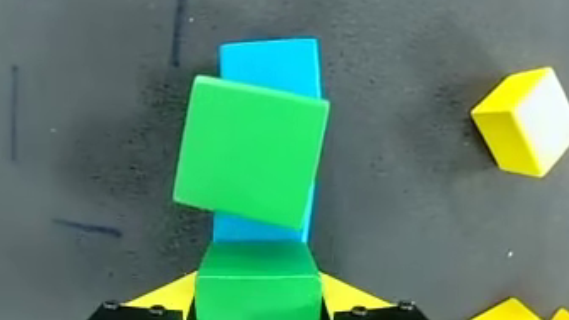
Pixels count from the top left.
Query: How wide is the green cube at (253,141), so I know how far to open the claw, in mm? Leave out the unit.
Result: 30
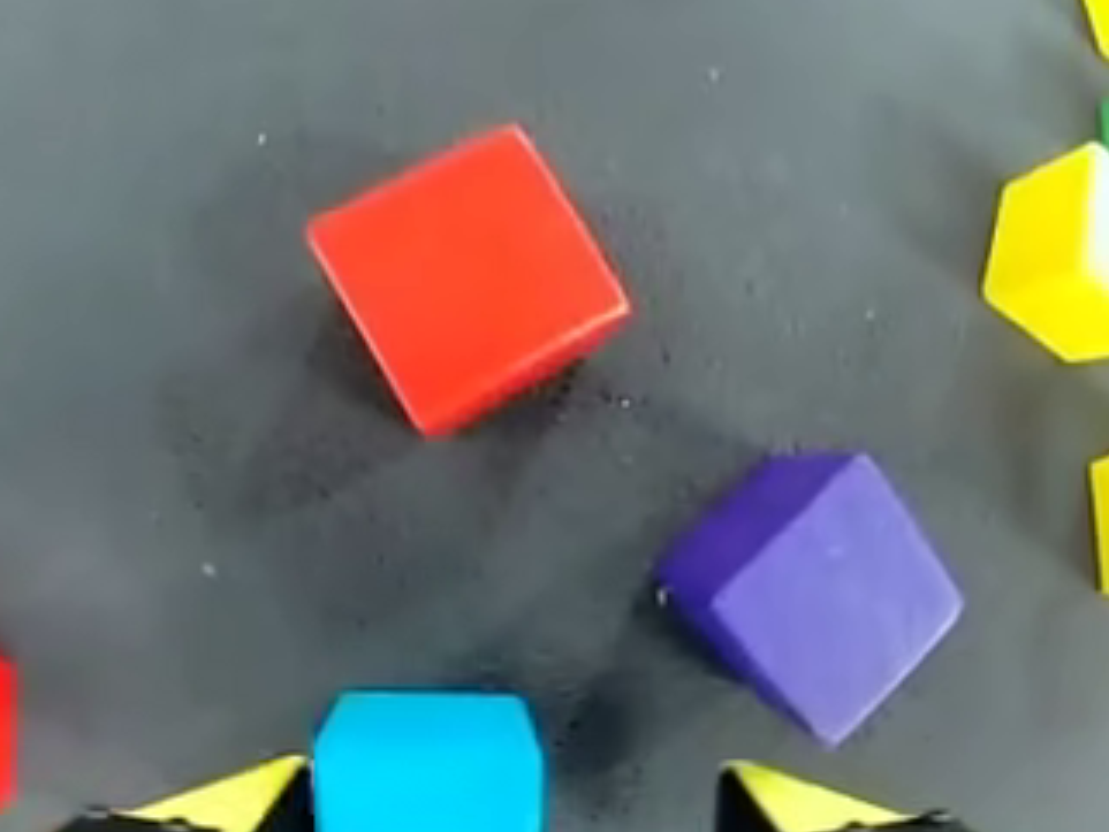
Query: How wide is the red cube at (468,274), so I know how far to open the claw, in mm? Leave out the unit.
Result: 30
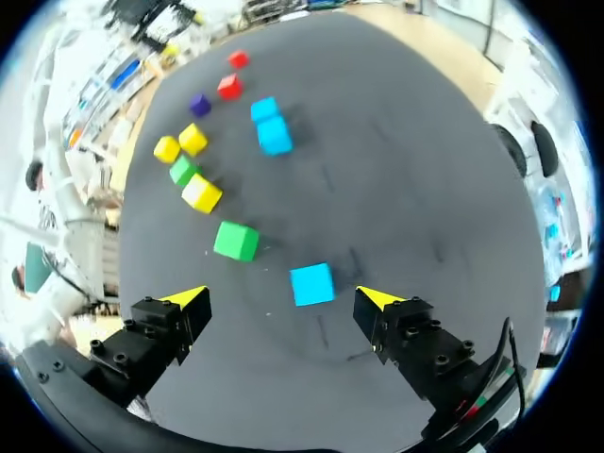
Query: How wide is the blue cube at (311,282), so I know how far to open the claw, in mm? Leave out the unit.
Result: 30
